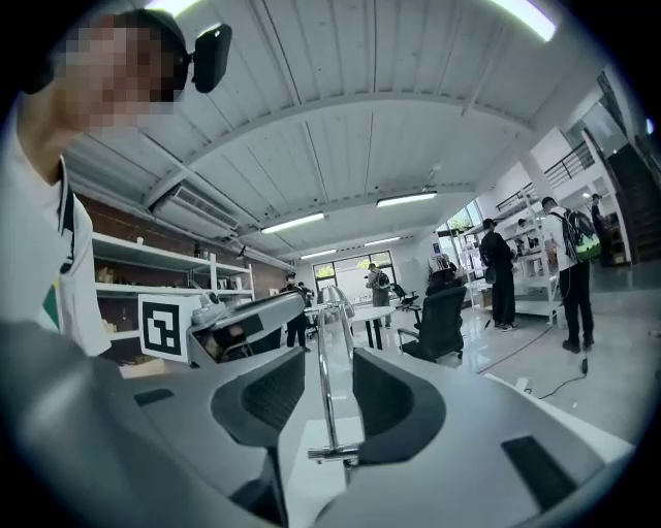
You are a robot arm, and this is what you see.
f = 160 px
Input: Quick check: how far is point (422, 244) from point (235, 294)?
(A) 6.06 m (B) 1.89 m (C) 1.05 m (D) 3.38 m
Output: A
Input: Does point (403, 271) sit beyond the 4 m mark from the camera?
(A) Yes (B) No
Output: A
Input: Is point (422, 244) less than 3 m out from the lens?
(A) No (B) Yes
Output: A
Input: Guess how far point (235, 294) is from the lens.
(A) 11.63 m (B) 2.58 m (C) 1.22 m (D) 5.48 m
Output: B
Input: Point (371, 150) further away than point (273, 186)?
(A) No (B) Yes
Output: A
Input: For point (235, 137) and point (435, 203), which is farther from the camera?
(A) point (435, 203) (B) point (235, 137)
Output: A
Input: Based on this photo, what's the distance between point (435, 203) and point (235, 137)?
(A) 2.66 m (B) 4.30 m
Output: B
